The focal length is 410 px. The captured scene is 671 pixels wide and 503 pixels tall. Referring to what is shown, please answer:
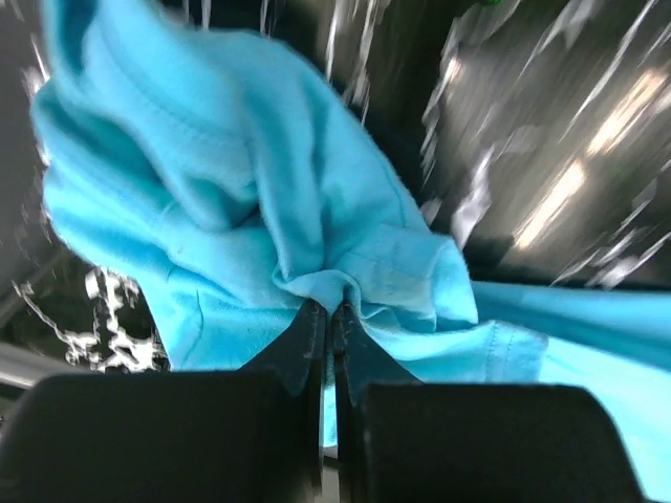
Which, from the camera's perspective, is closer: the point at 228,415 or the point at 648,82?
the point at 228,415

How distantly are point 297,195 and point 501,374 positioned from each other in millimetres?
111

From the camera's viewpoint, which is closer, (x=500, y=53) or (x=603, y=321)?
(x=500, y=53)

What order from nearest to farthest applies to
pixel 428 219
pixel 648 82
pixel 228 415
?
pixel 228 415 < pixel 648 82 < pixel 428 219

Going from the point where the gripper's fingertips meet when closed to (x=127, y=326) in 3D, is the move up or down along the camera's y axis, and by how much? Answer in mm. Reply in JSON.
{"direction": "down", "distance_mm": 20}

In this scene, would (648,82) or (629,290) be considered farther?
(629,290)

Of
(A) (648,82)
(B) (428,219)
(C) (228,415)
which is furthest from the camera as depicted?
(B) (428,219)

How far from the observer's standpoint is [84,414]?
0.032 m

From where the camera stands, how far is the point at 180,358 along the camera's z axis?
155 mm

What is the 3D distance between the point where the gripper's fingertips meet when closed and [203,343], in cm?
4.9

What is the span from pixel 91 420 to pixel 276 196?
100mm

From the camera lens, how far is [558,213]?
0.488ft

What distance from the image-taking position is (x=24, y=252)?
198mm

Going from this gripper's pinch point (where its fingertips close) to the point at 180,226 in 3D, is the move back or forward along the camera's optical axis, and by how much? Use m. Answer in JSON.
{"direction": "back", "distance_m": 0.018}

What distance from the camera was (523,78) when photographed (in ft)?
0.399

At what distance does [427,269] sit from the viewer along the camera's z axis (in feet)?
0.452

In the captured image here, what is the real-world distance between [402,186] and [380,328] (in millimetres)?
50

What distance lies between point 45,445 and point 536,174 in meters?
0.149

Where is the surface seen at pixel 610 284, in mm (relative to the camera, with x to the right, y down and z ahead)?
(112, 12, 166)

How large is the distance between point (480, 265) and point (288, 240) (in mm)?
84

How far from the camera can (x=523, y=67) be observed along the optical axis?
120mm

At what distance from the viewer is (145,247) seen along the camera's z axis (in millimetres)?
142

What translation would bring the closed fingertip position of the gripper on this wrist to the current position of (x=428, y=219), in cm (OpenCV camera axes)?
(3.7, -3.3, 0.8)

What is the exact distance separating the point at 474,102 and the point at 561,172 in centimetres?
4.0

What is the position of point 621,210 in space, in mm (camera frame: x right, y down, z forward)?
(102, -16, 145)

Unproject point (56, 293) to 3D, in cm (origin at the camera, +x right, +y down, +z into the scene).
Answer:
(-15.0, 2.1, 21.5)

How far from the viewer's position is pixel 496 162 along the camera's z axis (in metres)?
0.140
